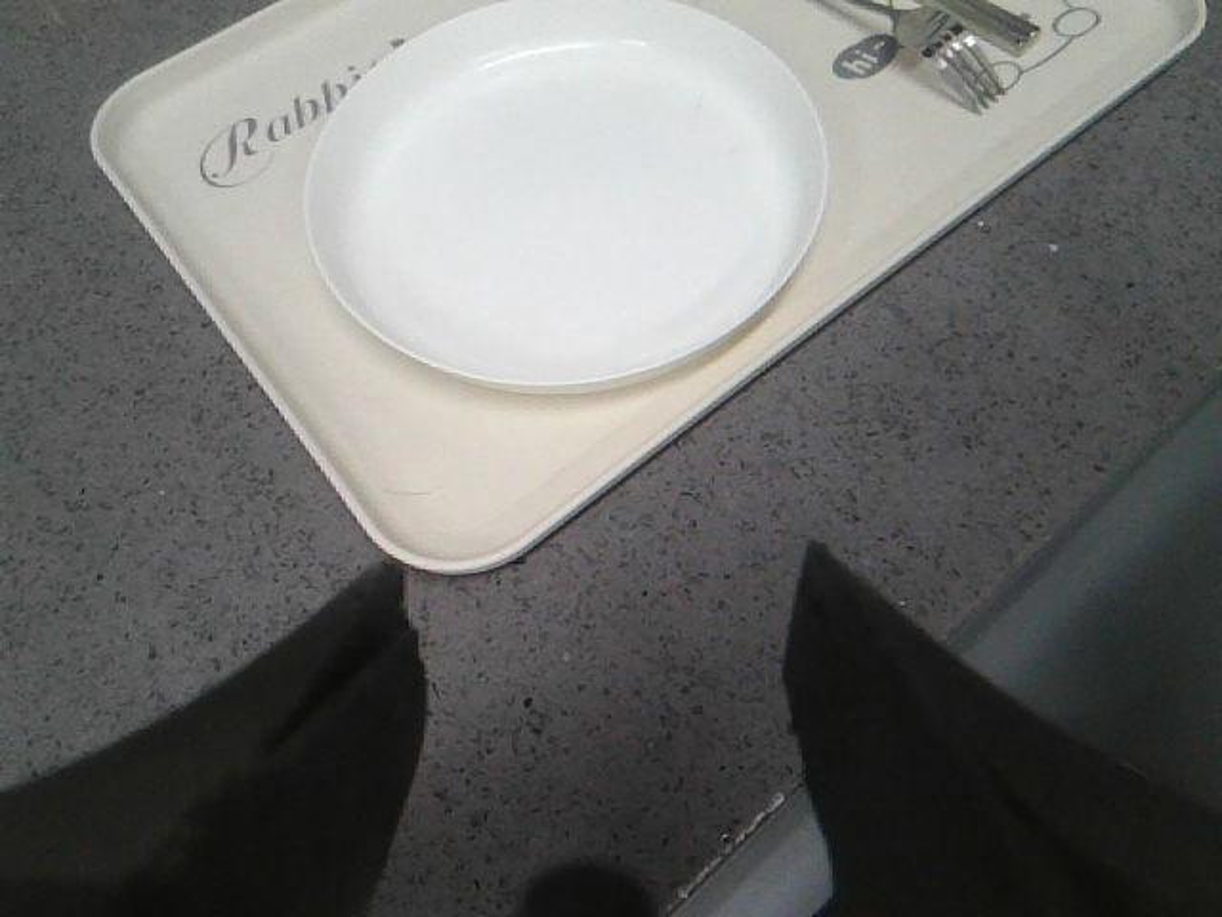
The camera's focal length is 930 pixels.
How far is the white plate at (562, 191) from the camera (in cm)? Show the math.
Physical span: about 18.1 cm
Edge pixels: (306, 195), (823, 195)
Apparent span = 823 - 306 = 517 px
Depth = focal length * physical span / apparent span = 930 * 18.1 / 517 = 32.6 cm
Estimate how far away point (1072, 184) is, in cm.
33.7
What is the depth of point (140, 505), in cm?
29.8
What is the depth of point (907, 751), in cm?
8.6
